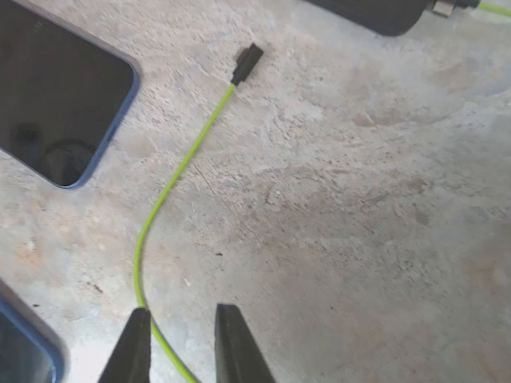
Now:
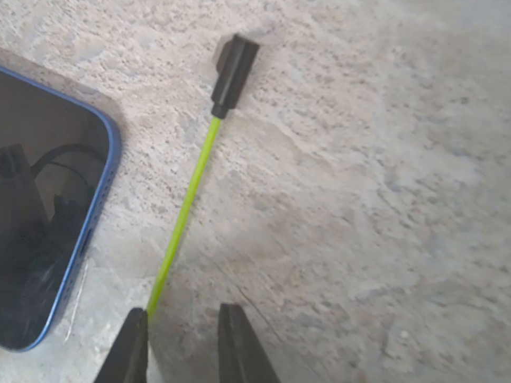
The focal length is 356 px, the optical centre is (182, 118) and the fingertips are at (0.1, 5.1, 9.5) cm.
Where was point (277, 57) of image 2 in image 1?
[230, 47]
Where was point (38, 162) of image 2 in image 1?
[91, 88]
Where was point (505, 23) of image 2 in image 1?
[344, 43]
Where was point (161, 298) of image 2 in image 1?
[151, 168]
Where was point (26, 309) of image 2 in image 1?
[75, 164]
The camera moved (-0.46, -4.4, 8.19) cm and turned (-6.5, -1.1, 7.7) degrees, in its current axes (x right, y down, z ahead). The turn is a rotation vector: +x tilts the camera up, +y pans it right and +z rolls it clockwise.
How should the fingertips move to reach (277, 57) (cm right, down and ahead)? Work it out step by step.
Same point in image 1: (230, 47)
Lens distortion: small
Without the rotation = (230, 47) rotated by (6.5, 1.1, -7.7) degrees = (225, -3)
Shift in y = -3 - 57 = -60 px
Pixels from centre = -3 - 118 = -121 px
Depth = (focal length * move down - pixels from centre * move ahead) / shift = (356 * (-4.4) - (-121) * 8.19) / (-60) = (-1566.4 - (-990.99)) / (-60) = -575.41 / (-60) = 9.6 cm
Right of the camera = (x - centre x) * depth / focal length = (277 - 182) * 9.6 / 356 = 2.6 cm
Down from the camera = (y - centre y) * depth / focal length = (57 - 118) * 9.6 / 356 = -1.6 cm
From the fingertips = (right, down, depth) - fingertips = (2.6, -1.6, 9.6) - (0.1, 5.1, 9.5) = (2.5, -6.7, 0.1) cm
Between the fingers? no
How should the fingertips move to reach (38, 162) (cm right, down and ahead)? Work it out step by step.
Same point in image 1: (91, 88)
Lens distortion: small
Without the rotation = (91, 88) rotated by (6.5, 1.1, -7.7) degrees = (91, 59)
Shift in y = 59 - 162 = -103 px
Pixels from centre = 59 - 118 = -59 px
Depth = (focal length * move down - pixels from centre * move ahead) / shift = (356 * (-4.4) - (-59) * 8.19) / (-103) = (-1566.4 - (-483.21)) / (-103) = -1083.19 / (-103) = 10.5 cm
Right of the camera = (x - centre x) * depth / focal length = (38 - 182) * 10.5 / 356 = -4.2 cm
Down from the camera = (y - centre y) * depth / focal length = (162 - 118) * 10.5 / 356 = 1.3 cm
From the fingertips = (right, down, depth) - fingertips = (-4.2, 1.3, 10.5) - (0.1, 5.1, 9.5) = (-4.3, -3.8, 1.0) cm
Between the fingers? no
